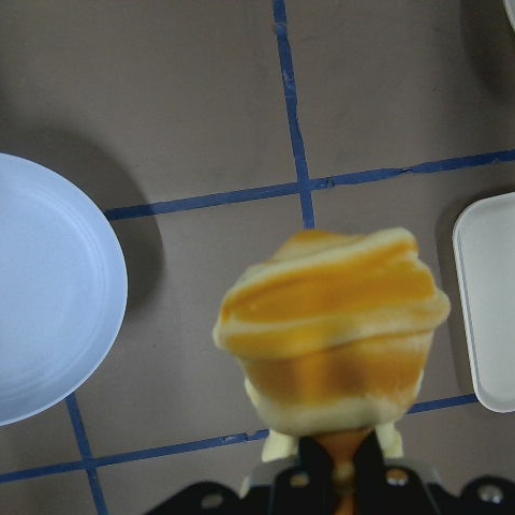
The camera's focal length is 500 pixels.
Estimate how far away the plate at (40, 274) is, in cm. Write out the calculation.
Physical span ≈ 21.0 cm
Opposite edges: (38, 165), (38, 411)
Apparent span = 411 − 165 = 246 px
Distance from the camera = focal length × physical span ÷ apparent span = 500 × 21.0 ÷ 246 = 42.7 cm
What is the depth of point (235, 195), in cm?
44.2
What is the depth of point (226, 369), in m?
0.48
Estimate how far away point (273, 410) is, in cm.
12.9
